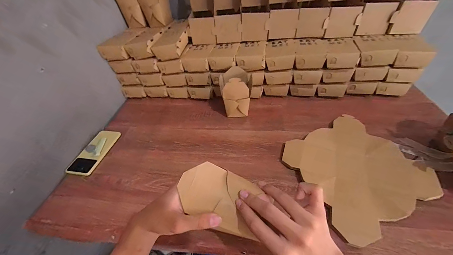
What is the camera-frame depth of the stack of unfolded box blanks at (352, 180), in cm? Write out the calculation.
Edge pixels: (293, 139), (374, 242)
Real span across the view ~ 30.8 cm
Apparent span = sqrt((374 - 293)**2 + (242 - 139)**2) = 131 px
Focal length ~ 190 px
Distance from the camera = focal length * real span / apparent span = 190 * 30.8 / 131 = 44.7 cm
